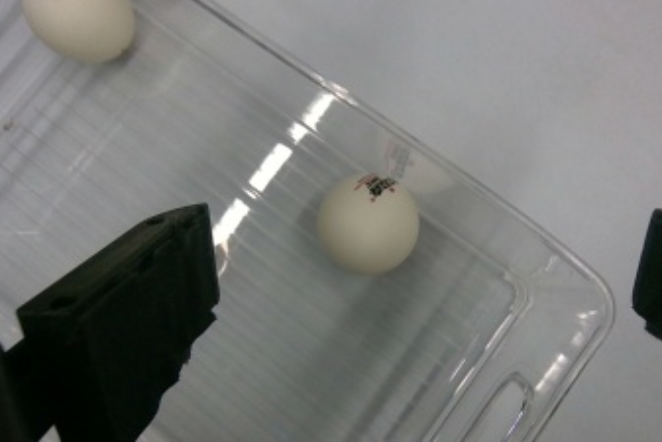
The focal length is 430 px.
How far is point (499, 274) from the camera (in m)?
0.192
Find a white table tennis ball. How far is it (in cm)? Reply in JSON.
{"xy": [368, 217], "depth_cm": 16.9}
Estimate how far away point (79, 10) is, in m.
0.174
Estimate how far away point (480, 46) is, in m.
0.204
